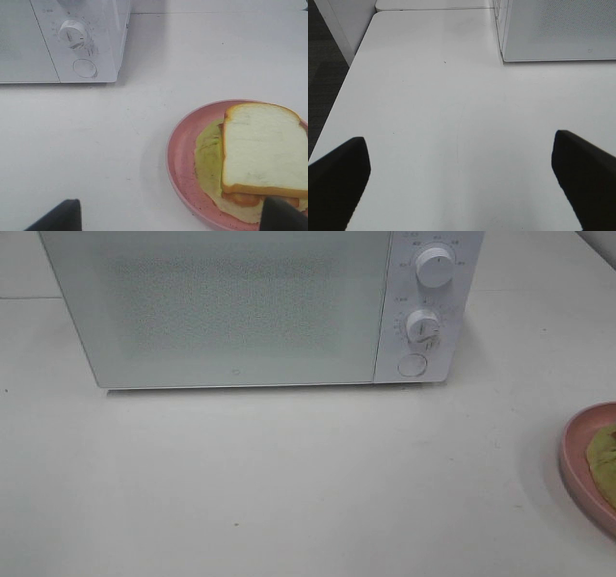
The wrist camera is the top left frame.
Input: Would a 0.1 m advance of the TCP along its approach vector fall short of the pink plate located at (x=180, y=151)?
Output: Yes.
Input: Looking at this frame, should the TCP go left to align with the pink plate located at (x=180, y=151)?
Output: No.
